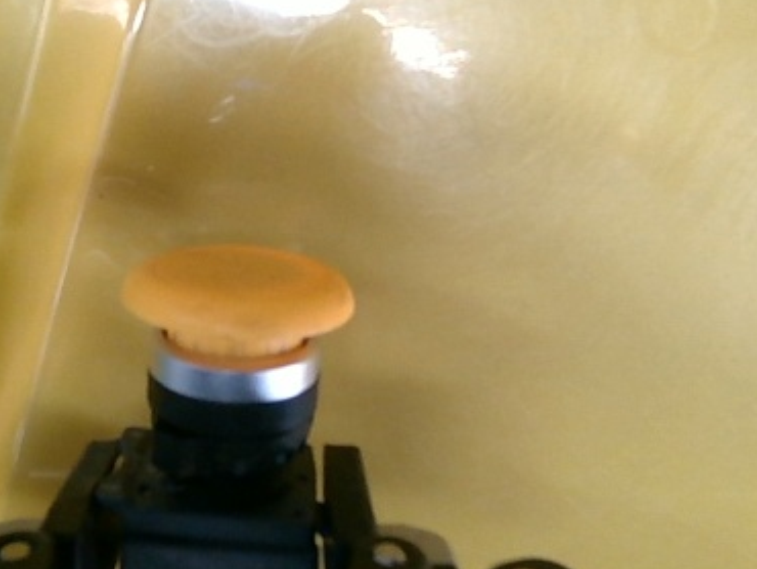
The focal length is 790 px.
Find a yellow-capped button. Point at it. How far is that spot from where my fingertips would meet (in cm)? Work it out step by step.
Where the fingertips would meet: at (227, 492), depth: about 16.4 cm
Yellow-capped button: at (226, 301), depth: about 13.5 cm
Forward = object depth - fingertip depth = 13.5 - 16.4 = -2.9 cm
Right of the fingertips: about 0.2 cm
Down from the fingertips: about -4.3 cm
Straight-line distance = sqrt(forward^2 + right^2 + down^2) = sqrt((-2.9)^2 + 0.2^2 + (-4.3)^2) = 5.2 cm
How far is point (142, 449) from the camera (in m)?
0.144
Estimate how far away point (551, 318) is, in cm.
17.8
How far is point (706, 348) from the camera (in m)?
0.180
